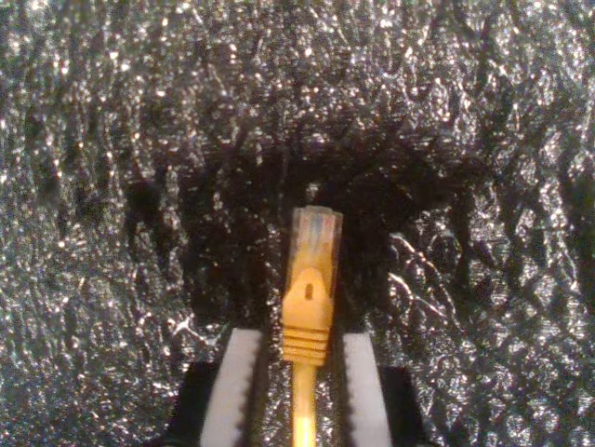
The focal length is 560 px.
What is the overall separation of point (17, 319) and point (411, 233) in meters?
0.102

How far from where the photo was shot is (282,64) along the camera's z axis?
128mm

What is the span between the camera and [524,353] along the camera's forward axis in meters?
0.157

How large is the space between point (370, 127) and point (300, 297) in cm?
4.3

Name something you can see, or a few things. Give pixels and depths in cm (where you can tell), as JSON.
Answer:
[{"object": "black foam mat", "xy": [112, 186], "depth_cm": 13.4}, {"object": "cable", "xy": [307, 308]}]

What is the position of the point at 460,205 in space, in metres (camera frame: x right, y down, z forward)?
(0.039, -0.004, 0.140)

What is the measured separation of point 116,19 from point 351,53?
52 millimetres

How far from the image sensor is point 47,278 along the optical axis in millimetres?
141

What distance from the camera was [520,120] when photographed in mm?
133

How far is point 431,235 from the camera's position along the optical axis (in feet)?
0.468

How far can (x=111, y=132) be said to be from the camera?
131 mm

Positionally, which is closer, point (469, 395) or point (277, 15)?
point (277, 15)

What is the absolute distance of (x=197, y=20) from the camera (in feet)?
0.411

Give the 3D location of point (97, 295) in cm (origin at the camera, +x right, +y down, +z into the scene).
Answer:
(-5.2, 1.9, 14.3)

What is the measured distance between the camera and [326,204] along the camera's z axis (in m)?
0.139

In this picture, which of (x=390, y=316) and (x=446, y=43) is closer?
(x=446, y=43)
